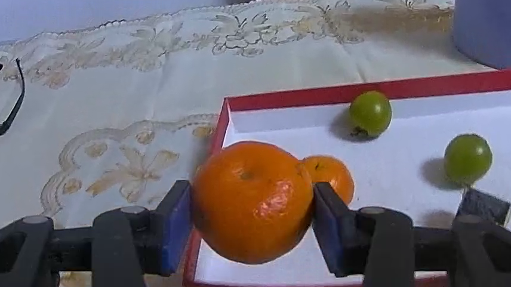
Since the large orange at x=252, y=193 won't move, the green fruit at x=467, y=161 must go to the left in the image to meet it.
Distance to the camera of the large orange at x=252, y=193, compared with the green fruit at x=467, y=161: closer.
